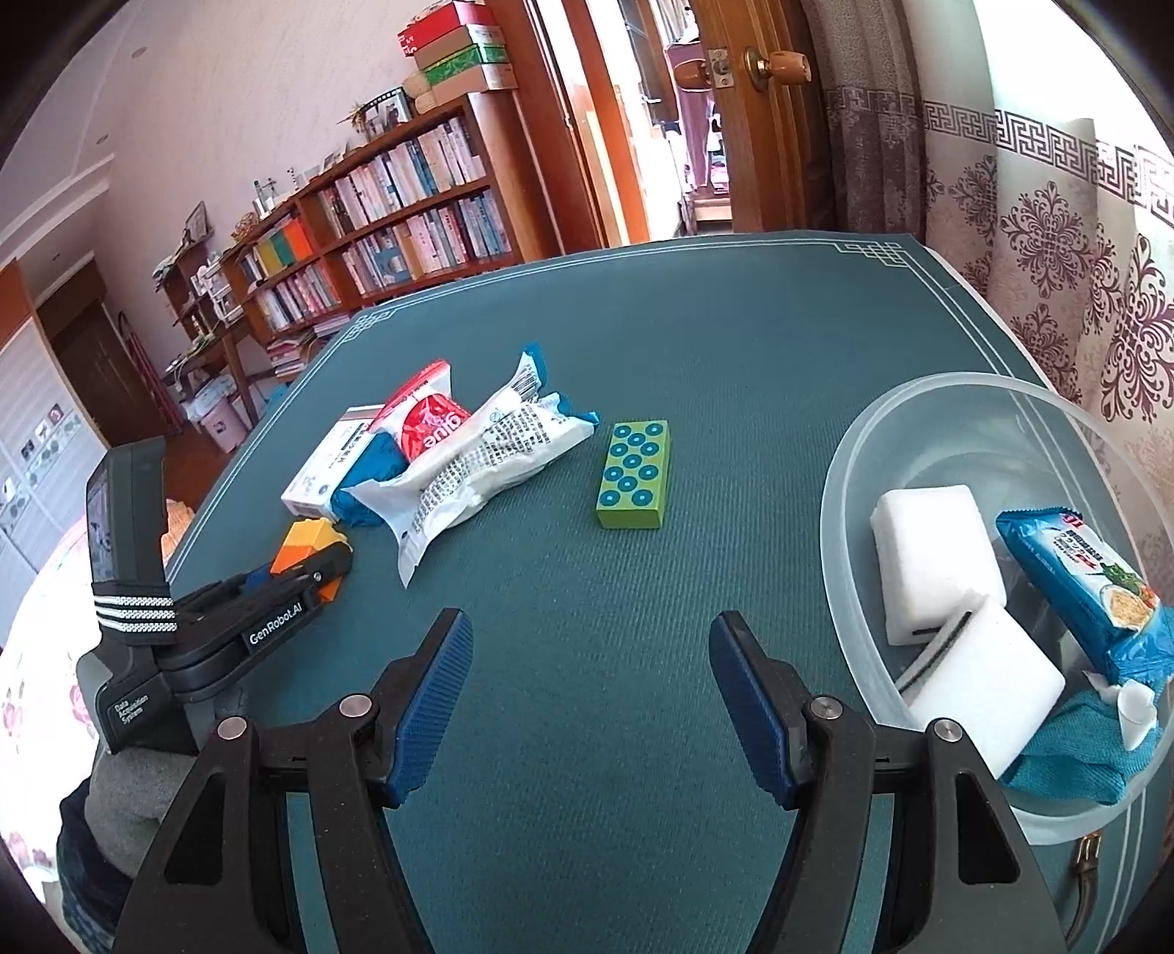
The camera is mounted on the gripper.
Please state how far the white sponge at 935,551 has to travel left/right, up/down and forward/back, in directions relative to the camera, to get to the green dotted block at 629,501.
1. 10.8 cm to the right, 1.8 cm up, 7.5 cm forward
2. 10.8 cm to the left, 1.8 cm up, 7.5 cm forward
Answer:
2.
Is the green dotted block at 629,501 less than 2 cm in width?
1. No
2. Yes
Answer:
1.
